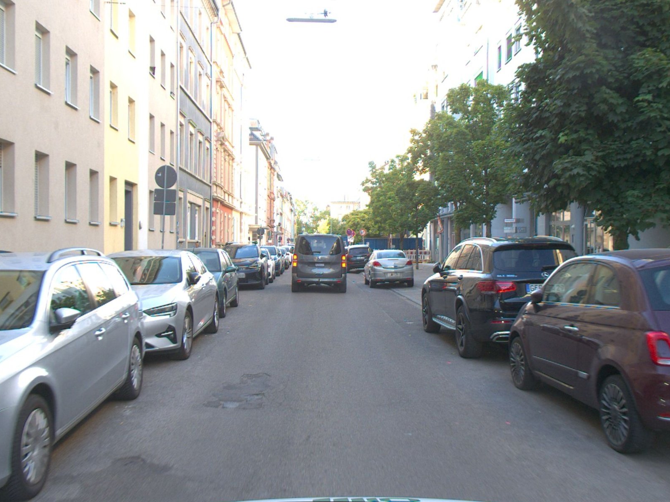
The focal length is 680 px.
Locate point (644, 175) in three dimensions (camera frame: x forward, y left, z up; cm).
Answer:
(1319, -602, 139)

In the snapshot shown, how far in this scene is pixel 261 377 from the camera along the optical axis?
26.4 ft

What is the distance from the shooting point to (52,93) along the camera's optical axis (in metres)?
15.6

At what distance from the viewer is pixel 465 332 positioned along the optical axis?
31.7 feet

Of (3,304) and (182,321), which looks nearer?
(3,304)

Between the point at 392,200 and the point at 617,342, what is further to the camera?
the point at 392,200

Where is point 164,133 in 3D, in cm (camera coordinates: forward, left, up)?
(2759, 698, 459)

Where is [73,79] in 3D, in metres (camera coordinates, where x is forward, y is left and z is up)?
(17.40, 6.75, 4.22)

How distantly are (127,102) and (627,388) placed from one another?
19836 mm

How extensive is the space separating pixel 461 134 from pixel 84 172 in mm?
12743

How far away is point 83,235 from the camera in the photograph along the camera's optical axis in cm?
1783

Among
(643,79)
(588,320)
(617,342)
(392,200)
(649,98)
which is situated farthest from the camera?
(392,200)

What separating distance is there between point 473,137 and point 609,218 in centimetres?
1284

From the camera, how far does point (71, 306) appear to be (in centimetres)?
566

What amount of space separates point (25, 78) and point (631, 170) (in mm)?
12301

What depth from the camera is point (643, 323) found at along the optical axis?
519 cm

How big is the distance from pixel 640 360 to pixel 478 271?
4.55 metres

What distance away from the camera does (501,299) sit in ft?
29.2

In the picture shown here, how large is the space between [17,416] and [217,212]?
1533 inches

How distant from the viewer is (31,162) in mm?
14472

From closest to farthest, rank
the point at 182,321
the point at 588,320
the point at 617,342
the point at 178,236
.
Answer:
the point at 617,342 < the point at 588,320 < the point at 182,321 < the point at 178,236

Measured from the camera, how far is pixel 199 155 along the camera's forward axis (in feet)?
121

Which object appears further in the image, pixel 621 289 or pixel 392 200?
pixel 392 200
